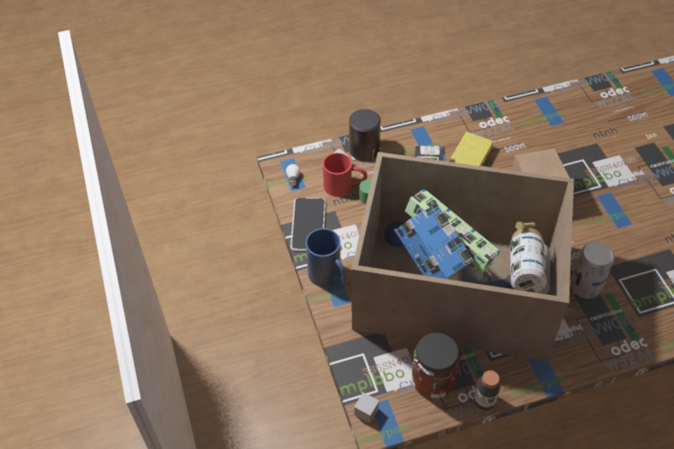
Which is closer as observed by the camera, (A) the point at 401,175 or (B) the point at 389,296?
(B) the point at 389,296

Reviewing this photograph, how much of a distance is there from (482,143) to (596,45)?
153.2cm

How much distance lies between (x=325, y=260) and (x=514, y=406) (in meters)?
0.473

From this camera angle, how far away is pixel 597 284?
1769mm

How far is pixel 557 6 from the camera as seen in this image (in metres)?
3.484

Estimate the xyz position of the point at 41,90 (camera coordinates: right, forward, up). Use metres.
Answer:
(-1.111, 3.229, 0.506)

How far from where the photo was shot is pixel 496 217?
6.093 ft

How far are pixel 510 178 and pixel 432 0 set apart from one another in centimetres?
195.2

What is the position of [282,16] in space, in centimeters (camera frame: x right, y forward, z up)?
(-22.0, 347.1, 84.2)

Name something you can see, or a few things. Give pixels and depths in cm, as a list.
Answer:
- bulb (293,173): 200.5 cm
- jar (435,365): 159.5 cm

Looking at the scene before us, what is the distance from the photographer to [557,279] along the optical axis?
1.680m

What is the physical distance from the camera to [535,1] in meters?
3.508

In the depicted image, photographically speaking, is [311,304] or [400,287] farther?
[311,304]

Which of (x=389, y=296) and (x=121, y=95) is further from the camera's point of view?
(x=121, y=95)

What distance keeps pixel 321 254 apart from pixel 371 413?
39.1cm

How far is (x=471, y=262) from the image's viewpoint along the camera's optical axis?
169.5 centimetres

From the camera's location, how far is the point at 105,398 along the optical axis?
2450 millimetres

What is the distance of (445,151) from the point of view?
2.078 m
